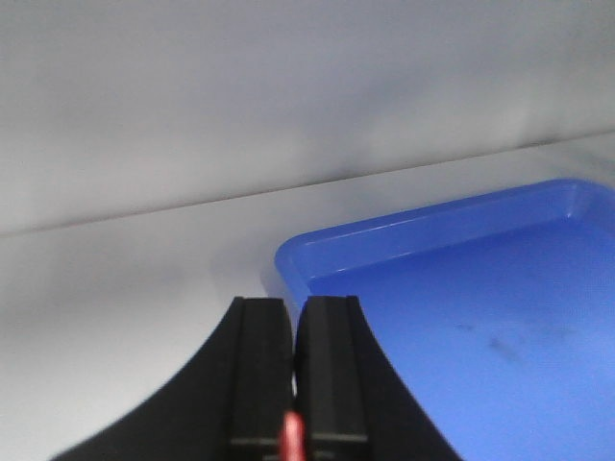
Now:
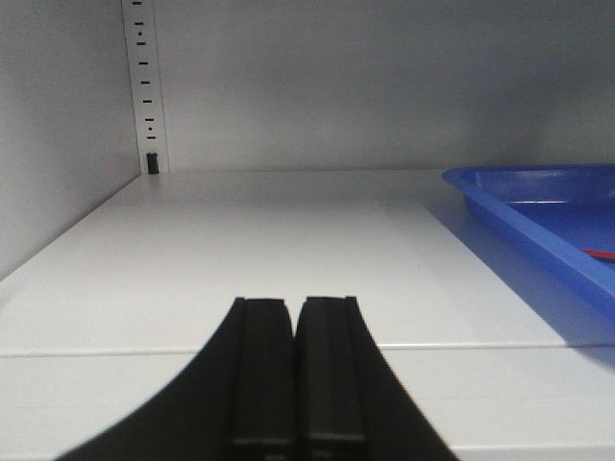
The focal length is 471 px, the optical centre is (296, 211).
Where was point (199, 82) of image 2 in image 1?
out of view
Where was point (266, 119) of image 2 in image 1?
[70, 166]
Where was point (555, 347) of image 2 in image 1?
out of view
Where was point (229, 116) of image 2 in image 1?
[19, 170]
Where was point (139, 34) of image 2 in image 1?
out of view
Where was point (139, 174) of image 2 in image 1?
out of view
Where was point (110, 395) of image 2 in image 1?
out of view
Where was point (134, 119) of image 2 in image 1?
out of view
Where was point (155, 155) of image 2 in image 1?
out of view
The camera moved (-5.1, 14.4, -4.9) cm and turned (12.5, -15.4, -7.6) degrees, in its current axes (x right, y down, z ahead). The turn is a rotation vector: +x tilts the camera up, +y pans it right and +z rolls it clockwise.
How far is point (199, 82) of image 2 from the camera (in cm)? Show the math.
Match in image 1: out of view, so can't triangulate
Estimated depth ≈ 51.8 cm
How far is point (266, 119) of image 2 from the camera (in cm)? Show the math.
Match in image 1: (70, 166)
Lens distortion: small
With the camera's turn undone = (70, 166) rotated by (-12.5, 15.4, 7.6) degrees = (212, 250)
Disparity in y = 250 − 119 = 131 px
Pixels from centre = 250 − 211 = 39 px
Depth = (focal length × move down − pixels from centre × move ahead) / disparity = (471 × 14.4 − 39 × (-4.9)) / 131 = (6782.4 − (-191.1)) / 131 = 6973.5 / 131 = 53.2 cm
